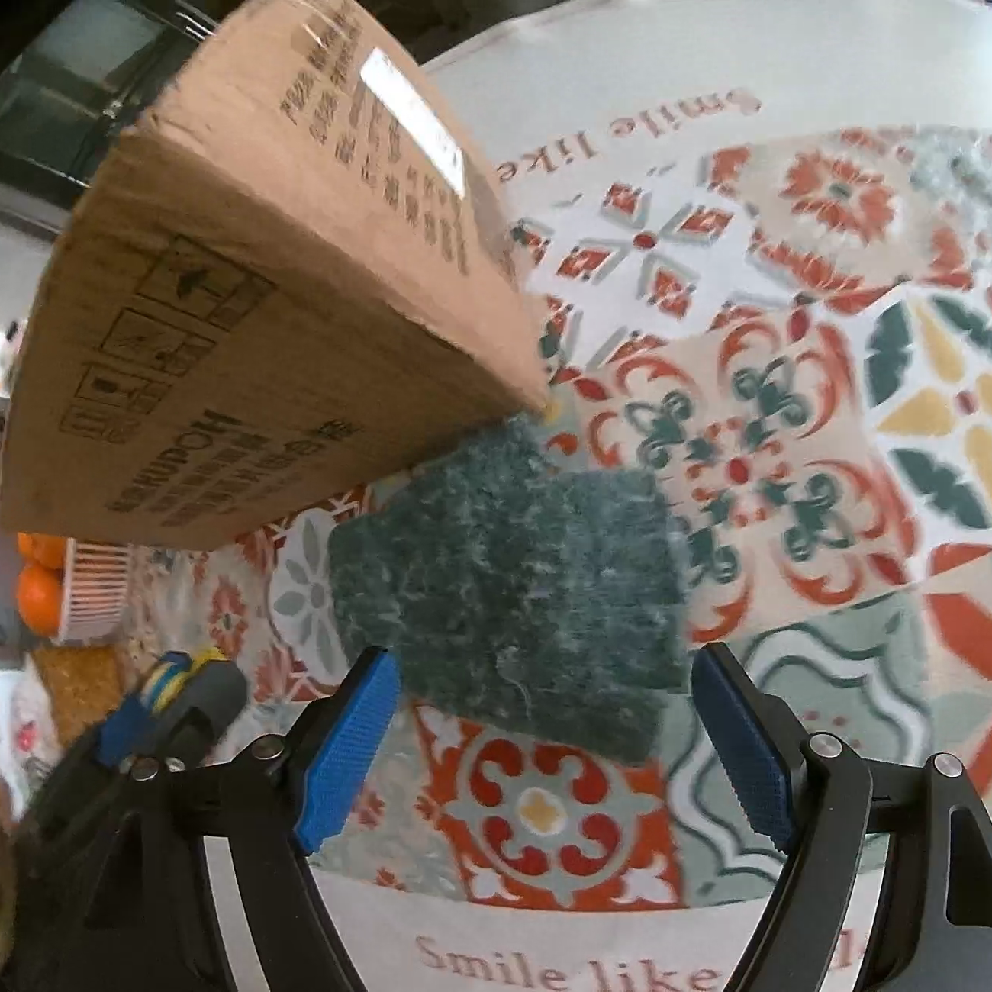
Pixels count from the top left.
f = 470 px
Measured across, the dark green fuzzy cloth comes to 7.7 centimeters.
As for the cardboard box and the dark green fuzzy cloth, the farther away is the dark green fuzzy cloth.
